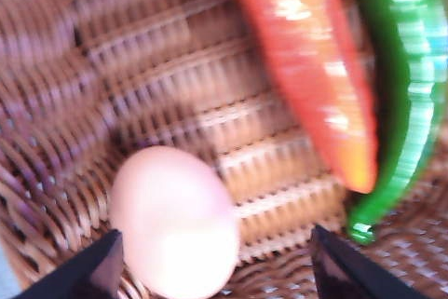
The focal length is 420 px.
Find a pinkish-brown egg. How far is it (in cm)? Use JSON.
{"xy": [172, 213], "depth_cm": 14.6}
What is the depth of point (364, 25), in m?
0.17
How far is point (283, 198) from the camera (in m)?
0.19
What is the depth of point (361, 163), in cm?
16.5
